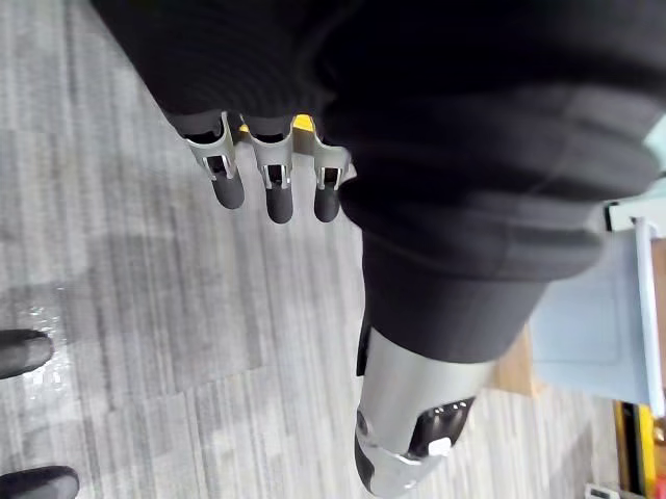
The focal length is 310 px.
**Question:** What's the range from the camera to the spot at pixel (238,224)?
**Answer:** 64.9 cm

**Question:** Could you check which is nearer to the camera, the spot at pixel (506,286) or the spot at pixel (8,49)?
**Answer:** The spot at pixel (506,286)

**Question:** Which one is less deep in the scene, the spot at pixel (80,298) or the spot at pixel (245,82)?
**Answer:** The spot at pixel (245,82)

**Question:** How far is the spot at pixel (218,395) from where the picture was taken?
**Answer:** 58.9 cm

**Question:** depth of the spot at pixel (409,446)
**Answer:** 9.9 cm

